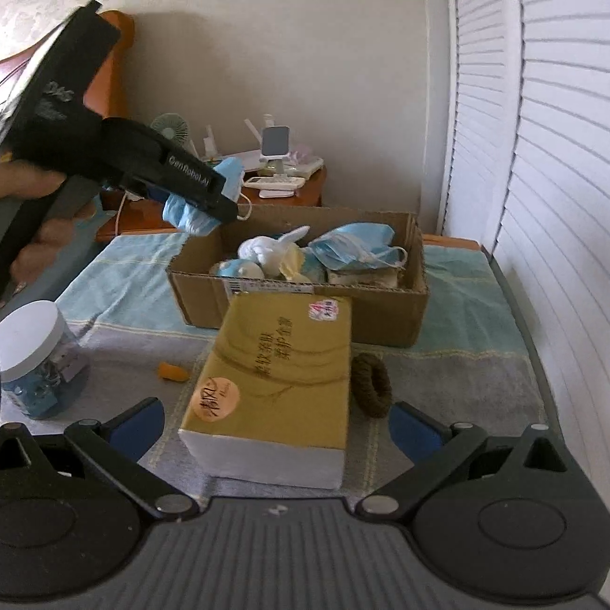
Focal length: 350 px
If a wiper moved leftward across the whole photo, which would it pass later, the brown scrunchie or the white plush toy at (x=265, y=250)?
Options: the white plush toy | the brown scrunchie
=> the white plush toy
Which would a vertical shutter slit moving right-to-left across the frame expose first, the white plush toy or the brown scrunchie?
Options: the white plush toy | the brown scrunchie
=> the brown scrunchie
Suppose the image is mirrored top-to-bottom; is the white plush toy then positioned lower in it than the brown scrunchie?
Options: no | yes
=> yes
